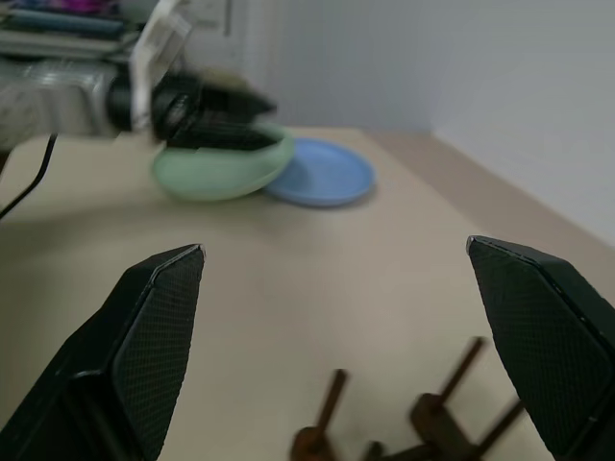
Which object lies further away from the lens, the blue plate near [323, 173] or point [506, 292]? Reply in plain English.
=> The blue plate near [323, 173] sits farther back.
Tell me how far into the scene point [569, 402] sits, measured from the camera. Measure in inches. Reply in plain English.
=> Looks like 2.6 in.
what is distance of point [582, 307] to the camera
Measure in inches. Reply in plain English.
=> Maybe 2.5 in.
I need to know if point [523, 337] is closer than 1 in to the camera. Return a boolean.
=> false
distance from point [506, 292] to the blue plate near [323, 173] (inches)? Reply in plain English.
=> Roughly 19.6 in in a straight line.
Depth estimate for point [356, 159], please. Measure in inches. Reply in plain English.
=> About 23.1 in from the camera.
